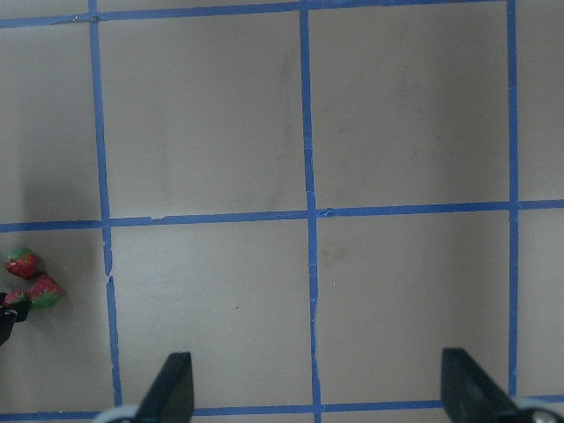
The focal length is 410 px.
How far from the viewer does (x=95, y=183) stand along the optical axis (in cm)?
48.1

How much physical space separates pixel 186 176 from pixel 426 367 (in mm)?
368

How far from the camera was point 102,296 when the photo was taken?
0.490 meters

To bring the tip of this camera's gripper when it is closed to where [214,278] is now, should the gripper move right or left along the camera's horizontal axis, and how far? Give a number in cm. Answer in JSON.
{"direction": "left", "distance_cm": 9.4}

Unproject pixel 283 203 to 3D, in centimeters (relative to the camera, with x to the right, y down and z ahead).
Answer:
(0.0, -1.2, 48.1)

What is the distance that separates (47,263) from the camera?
19.22 inches

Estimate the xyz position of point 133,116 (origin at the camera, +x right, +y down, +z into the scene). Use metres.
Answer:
(-0.174, -0.112, 0.475)

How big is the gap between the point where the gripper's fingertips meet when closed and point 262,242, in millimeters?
327

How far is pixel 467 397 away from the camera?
12.4cm

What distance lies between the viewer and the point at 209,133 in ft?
1.561

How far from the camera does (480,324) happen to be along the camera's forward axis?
0.489 m

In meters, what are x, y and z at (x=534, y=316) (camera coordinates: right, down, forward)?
(0.300, 0.124, 0.487)

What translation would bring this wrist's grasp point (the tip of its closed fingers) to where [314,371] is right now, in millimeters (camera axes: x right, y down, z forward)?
(25, 134, 335)

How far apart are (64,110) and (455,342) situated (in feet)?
1.761

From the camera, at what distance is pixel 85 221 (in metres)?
0.484

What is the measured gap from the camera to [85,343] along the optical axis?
1.622 ft

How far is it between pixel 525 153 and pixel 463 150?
0.072m

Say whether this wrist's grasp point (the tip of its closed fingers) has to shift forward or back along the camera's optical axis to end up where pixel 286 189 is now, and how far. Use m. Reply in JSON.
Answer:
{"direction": "forward", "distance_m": 0.319}

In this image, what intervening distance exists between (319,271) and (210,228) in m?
0.139

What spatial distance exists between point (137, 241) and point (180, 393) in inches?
15.06

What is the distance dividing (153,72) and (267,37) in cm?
13.7

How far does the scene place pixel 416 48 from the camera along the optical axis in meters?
0.466
